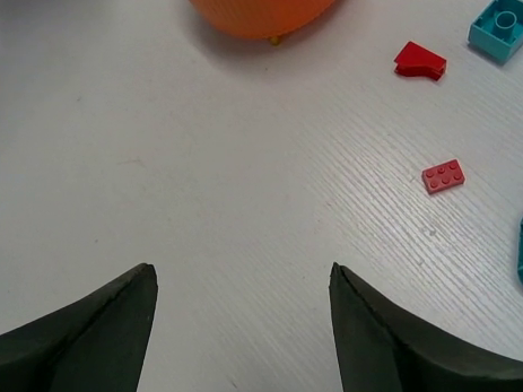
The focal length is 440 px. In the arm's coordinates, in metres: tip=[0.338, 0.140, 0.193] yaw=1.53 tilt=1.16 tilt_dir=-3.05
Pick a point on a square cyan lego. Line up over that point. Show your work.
Square cyan lego: at (507, 22)
Going straight down, the gripper lands at: (324, 310)
Error right in the image ≈ 0.137 m
Error up in the image ≈ 0.194 m
Image right, in the arm's axes = (cos(yaw), sin(yaw)) = (cos(1.53), sin(1.53)) = (0.041, 0.999)
Image up, in the arm's axes = (-sin(yaw), cos(yaw)) = (-0.999, 0.041)
Move = error right · image right + error up · image up = 0.137 · (0.041, 0.999) + 0.194 · (-0.999, 0.041) = (-0.188, 0.145) m
Goal = tip + move = (0.338, 0.140) + (-0.188, 0.145) = (0.150, 0.285) m
Distance to move = √((-0.188)² + 0.145²) = 0.237 m
Lined up to begin with (within 0.02 m)? 0.237 ≥ 0.02, so no
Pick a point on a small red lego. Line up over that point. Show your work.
Small red lego: at (443, 176)
Going straight down, the gripper lands at: (324, 310)
Error right in the image ≈ 0.086 m
Error up in the image ≈ 0.089 m
Image right, in the arm's axes = (cos(yaw), sin(yaw)) = (cos(1.53), sin(1.53)) = (0.041, 0.999)
Image up, in the arm's axes = (-sin(yaw), cos(yaw)) = (-0.999, 0.041)
Move = error right · image right + error up · image up = 0.086 · (0.041, 0.999) + 0.089 · (-0.999, 0.041) = (-0.085, 0.090) m
Goal = tip + move = (0.338, 0.140) + (-0.085, 0.090) = (0.253, 0.230) m
Distance to move = √((-0.085)² + 0.090²) = 0.124 m
Lined up to begin with (within 0.02 m)? 0.124 ≥ 0.02, so no
